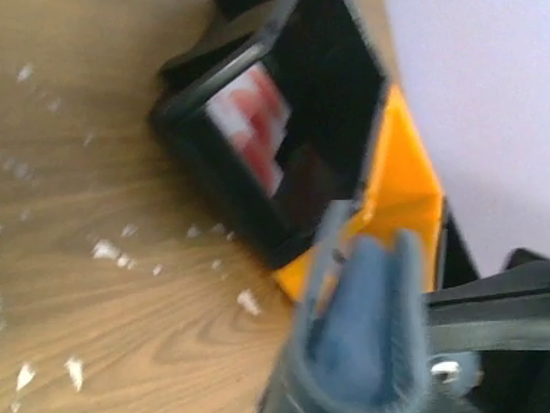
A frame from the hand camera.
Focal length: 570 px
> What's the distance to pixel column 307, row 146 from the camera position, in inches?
Approx. 16.7 inches.
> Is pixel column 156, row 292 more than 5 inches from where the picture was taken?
Yep.
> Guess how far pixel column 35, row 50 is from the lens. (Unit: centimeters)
Approx. 26.8 centimeters.
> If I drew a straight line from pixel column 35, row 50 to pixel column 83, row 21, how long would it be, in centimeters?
Approx. 3.8 centimeters.
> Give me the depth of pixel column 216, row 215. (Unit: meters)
Approx. 0.353 meters.
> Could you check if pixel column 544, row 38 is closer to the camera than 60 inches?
Yep.
